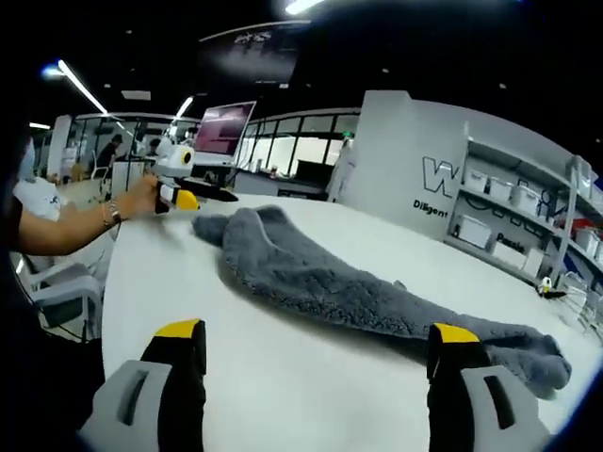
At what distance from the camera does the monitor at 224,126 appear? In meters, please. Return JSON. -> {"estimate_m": 0.643}
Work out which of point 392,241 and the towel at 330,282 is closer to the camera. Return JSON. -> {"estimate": "towel at 330,282"}
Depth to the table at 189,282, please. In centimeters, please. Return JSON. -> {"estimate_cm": 19.2}
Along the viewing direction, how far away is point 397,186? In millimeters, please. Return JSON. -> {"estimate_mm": 2642}
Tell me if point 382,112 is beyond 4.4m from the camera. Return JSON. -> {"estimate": false}
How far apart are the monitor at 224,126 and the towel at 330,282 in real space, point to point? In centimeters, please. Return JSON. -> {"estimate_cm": 74.9}
